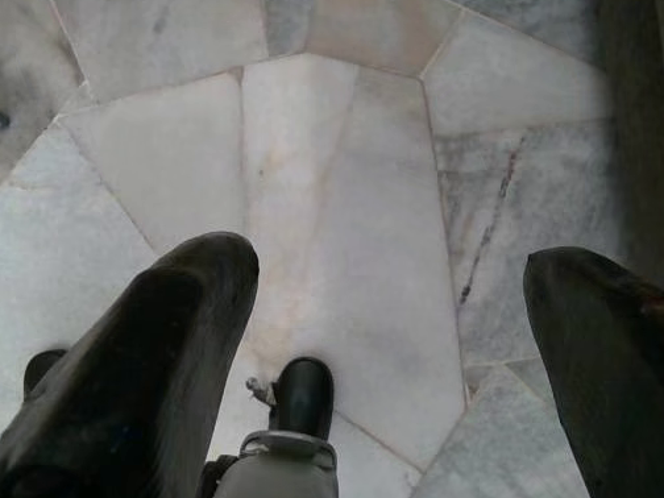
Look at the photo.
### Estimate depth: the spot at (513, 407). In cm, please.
Estimated at 64.3 centimetres.

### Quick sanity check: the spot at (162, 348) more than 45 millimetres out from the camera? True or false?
True.

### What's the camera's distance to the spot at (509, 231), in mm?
Close to 663 millimetres.

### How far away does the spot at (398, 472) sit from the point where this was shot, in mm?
Its depth is about 645 millimetres.

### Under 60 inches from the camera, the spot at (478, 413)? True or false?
True.

